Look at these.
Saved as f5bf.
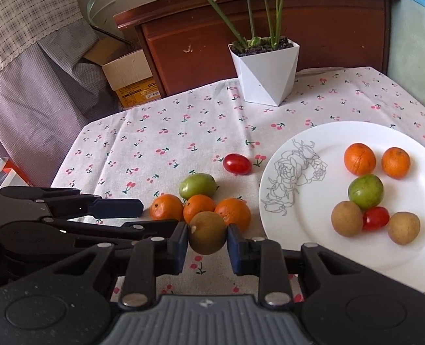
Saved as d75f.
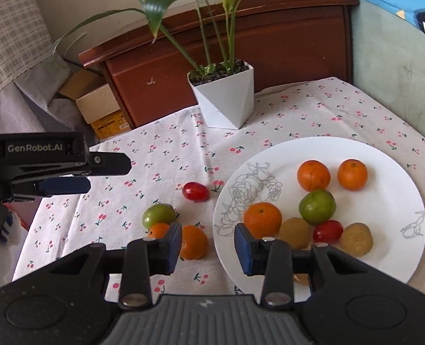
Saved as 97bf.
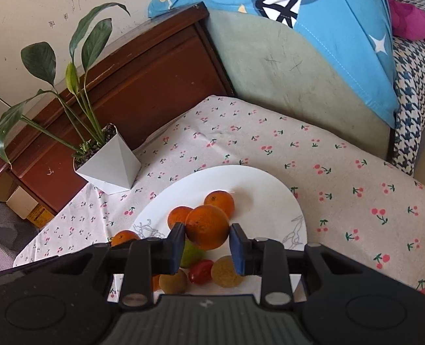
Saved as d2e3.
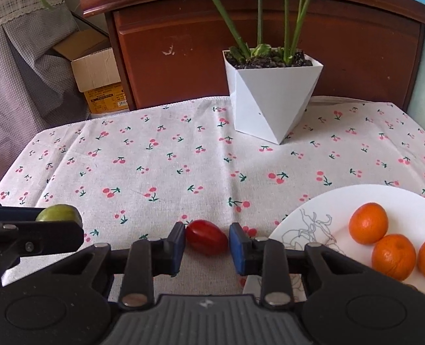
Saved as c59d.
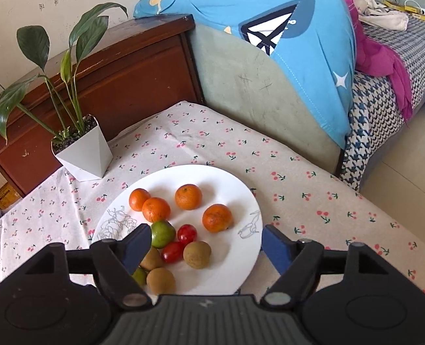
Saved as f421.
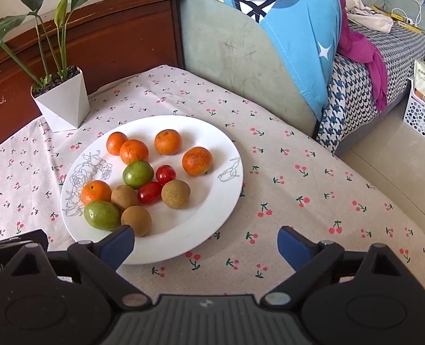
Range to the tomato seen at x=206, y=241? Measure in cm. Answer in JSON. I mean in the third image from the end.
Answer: {"value_cm": 15.0}
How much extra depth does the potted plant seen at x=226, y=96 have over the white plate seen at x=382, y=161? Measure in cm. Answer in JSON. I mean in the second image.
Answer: {"value_cm": 10.5}
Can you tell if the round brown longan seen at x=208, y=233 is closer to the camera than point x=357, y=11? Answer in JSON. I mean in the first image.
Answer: {"value": true}
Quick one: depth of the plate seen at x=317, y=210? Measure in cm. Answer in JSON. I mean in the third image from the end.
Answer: {"value_cm": 16.1}
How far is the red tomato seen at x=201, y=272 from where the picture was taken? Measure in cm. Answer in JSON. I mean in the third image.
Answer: {"value_cm": 19.7}
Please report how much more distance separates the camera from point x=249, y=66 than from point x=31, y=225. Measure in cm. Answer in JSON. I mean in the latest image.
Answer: {"value_cm": 14.9}
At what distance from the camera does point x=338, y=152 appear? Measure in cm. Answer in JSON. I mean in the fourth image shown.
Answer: {"value_cm": 22.8}
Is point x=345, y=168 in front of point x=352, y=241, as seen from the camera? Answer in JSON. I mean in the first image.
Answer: {"value": false}
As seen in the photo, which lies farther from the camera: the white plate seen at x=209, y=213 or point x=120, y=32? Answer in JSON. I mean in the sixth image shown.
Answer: {"value": "point x=120, y=32"}
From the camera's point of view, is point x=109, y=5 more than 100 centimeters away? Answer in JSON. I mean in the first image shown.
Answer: {"value": false}
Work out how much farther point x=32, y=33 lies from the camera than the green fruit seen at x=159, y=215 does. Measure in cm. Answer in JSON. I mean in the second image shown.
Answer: {"value_cm": 15.9}
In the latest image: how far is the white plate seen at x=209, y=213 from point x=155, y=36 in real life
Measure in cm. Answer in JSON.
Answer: {"value_cm": 39.2}
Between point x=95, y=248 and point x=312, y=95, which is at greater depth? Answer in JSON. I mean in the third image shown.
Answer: {"value": "point x=312, y=95"}
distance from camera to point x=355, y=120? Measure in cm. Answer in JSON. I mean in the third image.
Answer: {"value_cm": 25.5}
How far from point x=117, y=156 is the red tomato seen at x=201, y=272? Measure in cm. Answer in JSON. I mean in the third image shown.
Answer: {"value_cm": 22.1}
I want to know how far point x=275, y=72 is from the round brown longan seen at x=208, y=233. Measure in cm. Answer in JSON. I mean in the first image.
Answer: {"value_cm": 24.7}
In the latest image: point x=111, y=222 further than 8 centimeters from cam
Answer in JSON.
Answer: {"value": true}
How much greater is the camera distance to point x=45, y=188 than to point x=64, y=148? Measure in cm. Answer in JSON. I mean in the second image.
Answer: {"value_cm": 7.1}
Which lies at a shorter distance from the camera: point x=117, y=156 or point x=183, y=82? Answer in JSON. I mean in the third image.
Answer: {"value": "point x=117, y=156"}
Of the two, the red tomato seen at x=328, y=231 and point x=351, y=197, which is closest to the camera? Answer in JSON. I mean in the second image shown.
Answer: {"value": "red tomato seen at x=328, y=231"}
